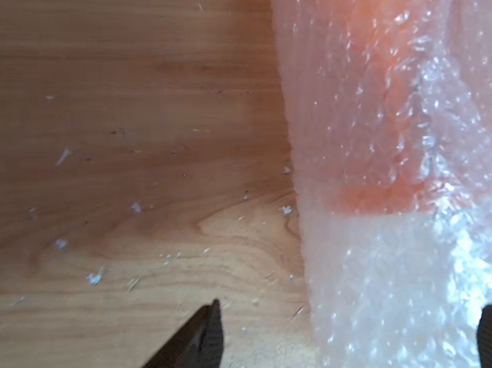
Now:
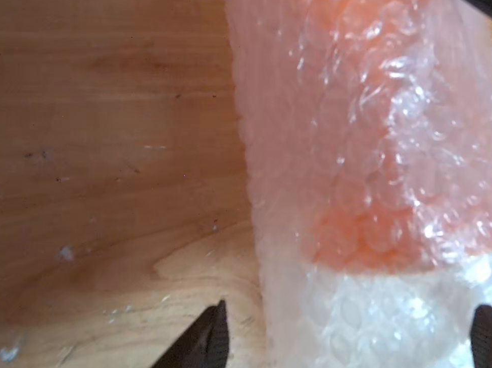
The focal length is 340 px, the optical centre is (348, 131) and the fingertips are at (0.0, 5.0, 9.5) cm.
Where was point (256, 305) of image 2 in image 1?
[278, 264]
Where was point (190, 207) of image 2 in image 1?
[226, 179]
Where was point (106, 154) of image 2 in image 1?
[166, 134]
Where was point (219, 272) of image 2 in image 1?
[248, 234]
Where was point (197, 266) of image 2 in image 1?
[231, 227]
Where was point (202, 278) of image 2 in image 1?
[235, 237]
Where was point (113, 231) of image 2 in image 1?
[169, 193]
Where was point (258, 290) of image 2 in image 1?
[279, 250]
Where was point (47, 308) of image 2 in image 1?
[122, 248]
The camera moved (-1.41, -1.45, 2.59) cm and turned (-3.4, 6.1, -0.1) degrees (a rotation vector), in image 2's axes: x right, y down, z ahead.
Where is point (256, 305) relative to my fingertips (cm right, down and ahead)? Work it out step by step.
Match in image 1: (278, 264)
Lens distortion: small
With the camera's turn undone = (278, 264) rotated by (3.4, -6.1, 0.1) degrees = (241, 244)
Disparity in y = 244 - 305 = -61 px
Pixels from centre = 244 - 131 = 113 px
Depth = (focal length * move down - pixels from centre * move ahead) / disparity = (340 * (-1.45) - 113 * 2.59) / (-61) = (-493 - 292.67) / (-61) = -785.67 / (-61) = 12.9 cm
Right of the camera ≈ -3.5 cm
Down from the camera ≈ 6.2 cm
From the fingertips = (right, down, depth) - fingertips = (-3.5, 6.2, 12.9) - (0.0, 5.0, 9.5) = (-3.5, 1.2, 3.4) cm
If I closed now, would that point be between the fingertips? no
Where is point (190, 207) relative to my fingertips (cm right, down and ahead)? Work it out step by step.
Match in image 1: (226, 179)
Lens distortion: small
With the camera's turn undone = (226, 179) rotated by (3.4, -6.1, 0.1) degrees = (184, 160)
Disparity in y = 160 - 207 = -47 px
Pixels from centre = 160 - 131 = 29 px
Depth = (focal length * move down - pixels from centre * move ahead) / disparity = (340 * (-1.45) - 29 * 2.59) / (-47) = (-493 - 75.11) / (-47) = -568.11 / (-47) = 12.1 cm
Right of the camera ≈ -5.7 cm
Down from the camera ≈ 2.5 cm
From the fingertips = (right, down, depth) - fingertips = (-5.7, 2.5, 12.1) - (0.0, 5.0, 9.5) = (-5.7, -2.5, 2.6) cm
If I closed now, would that point be between the fingertips? no
